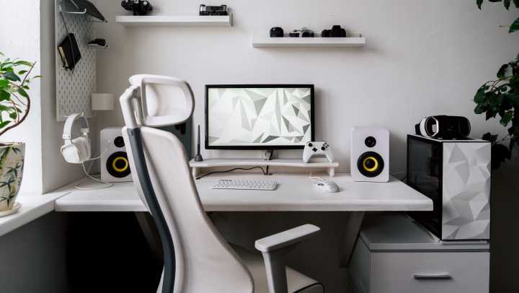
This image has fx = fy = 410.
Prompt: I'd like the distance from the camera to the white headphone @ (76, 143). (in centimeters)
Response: 171.6 centimeters

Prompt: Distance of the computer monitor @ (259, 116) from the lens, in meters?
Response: 2.144 meters

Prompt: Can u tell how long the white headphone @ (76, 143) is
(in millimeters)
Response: 208 millimeters

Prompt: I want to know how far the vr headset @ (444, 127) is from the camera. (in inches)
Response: 71.8 inches

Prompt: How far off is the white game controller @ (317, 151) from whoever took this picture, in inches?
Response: 79.4 inches

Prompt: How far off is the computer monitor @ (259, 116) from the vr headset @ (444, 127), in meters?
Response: 0.890 meters

